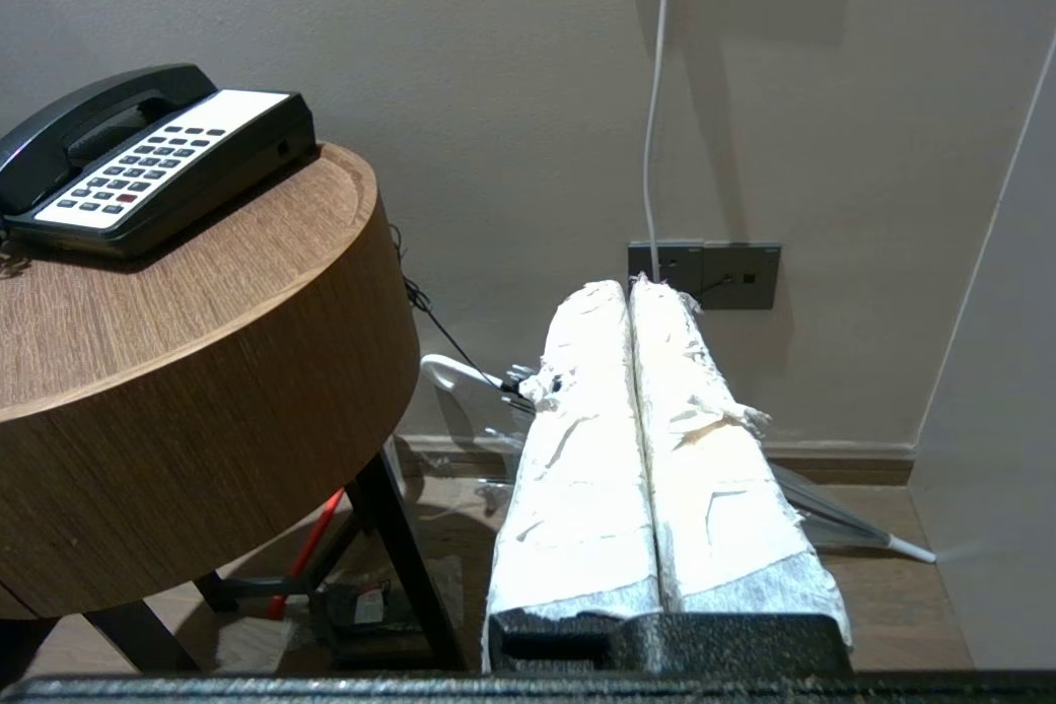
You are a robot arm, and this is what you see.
Operator: Does the phone stretch wider than 20 inches? Yes or no?
Robot: no
